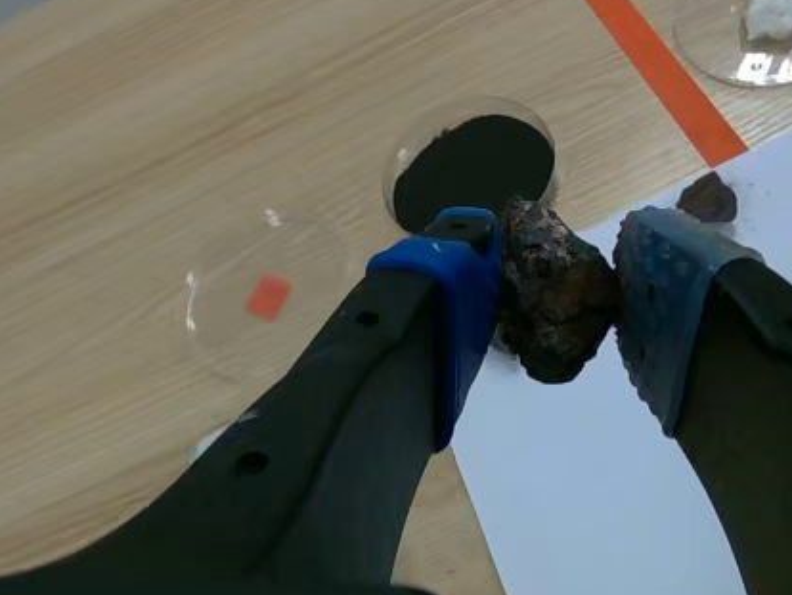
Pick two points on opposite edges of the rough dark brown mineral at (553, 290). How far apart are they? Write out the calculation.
Physical size ≈ 2.2 cm
Edge pixels: (504, 288), (618, 293)
Size in the image = √((618 − 504)² + (293 − 288)²) = 114 px
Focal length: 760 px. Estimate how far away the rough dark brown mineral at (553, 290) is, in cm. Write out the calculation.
Distance = focal length × physical size / size in the image = 760 × 2.2 / 114 = 14.7 cm
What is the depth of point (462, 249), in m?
0.124
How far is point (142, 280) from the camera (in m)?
0.398
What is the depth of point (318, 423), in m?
0.081
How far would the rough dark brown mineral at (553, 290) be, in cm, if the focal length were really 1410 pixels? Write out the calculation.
Distance = focal length × physical size / size in the image = 1410 × 2.2 / 114 = 27.2 cm
